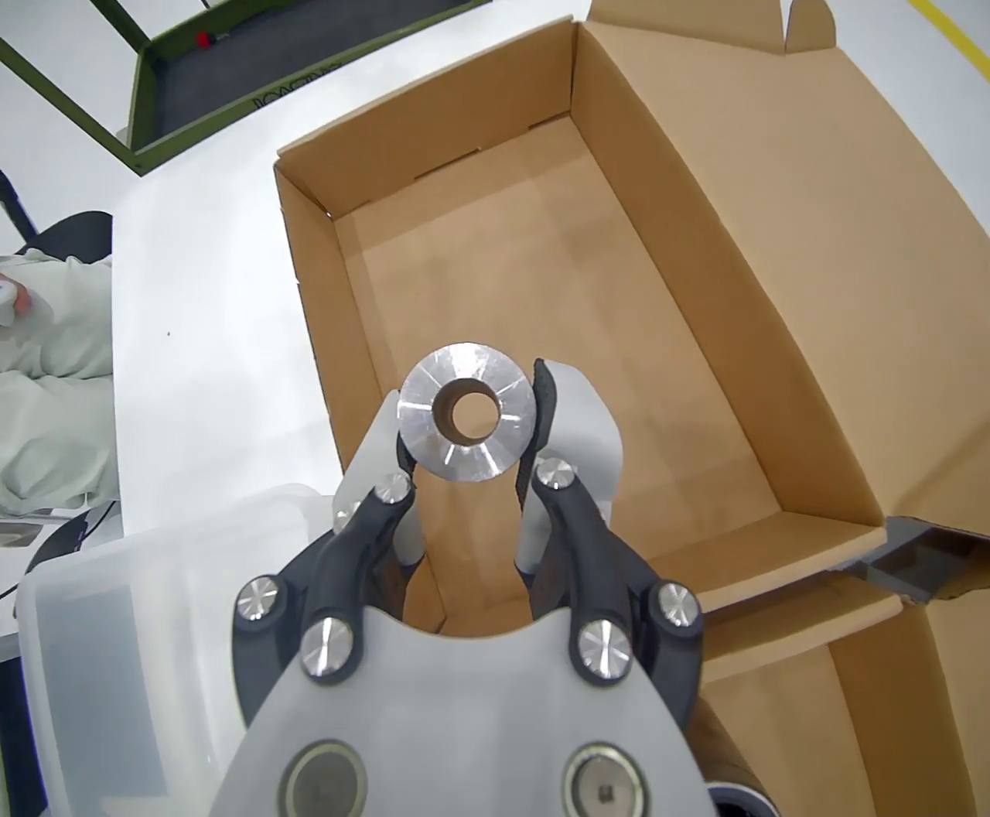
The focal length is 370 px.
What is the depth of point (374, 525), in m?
0.08
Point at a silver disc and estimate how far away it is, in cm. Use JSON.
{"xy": [459, 370], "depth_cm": 10.5}
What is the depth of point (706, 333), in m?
0.21
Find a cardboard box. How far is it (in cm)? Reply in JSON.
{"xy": [675, 199], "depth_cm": 19.6}
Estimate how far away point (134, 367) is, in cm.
31.3
